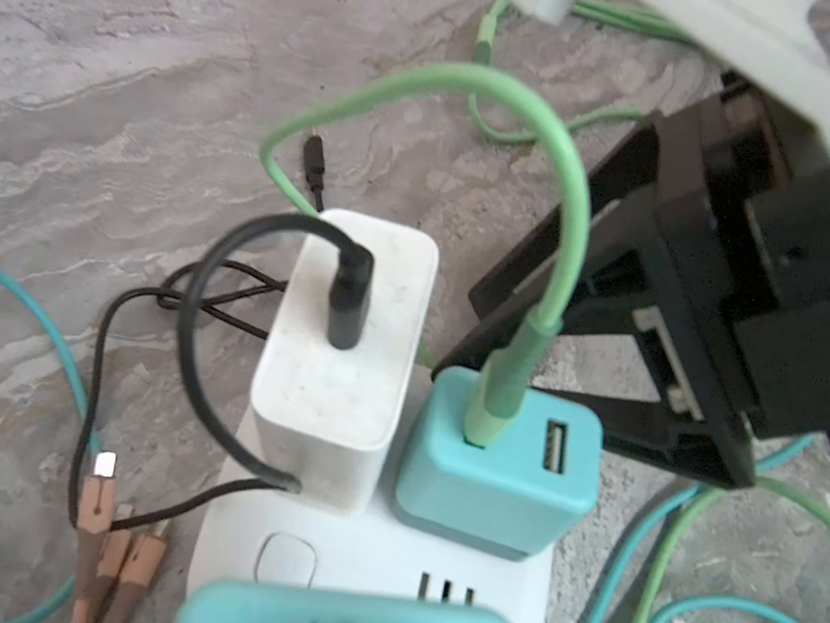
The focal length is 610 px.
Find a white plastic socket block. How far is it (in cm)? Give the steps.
Pixel: (325, 396)
Endpoints: (269, 335), (408, 381)
Apparent span = √((408 − 269)² + (381 − 335)²) = 146 px
Physical span ≈ 3.2 cm
Distance from the camera = focal length × physical span ÷ apparent span = 610 × 3.2 ÷ 146 = 13.4 cm
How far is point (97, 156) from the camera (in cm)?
26.0
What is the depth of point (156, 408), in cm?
21.5
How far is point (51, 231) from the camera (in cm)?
24.2
